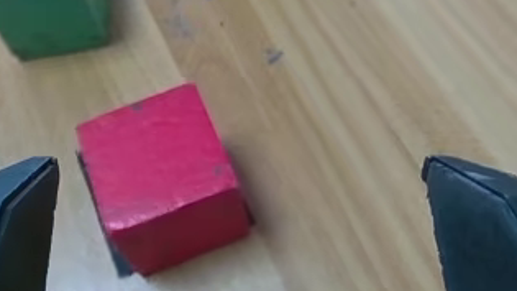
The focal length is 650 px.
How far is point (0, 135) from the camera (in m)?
0.262
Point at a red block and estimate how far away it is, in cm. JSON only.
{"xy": [169, 201], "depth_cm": 18.9}
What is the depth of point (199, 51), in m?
0.266
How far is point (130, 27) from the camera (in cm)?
27.9
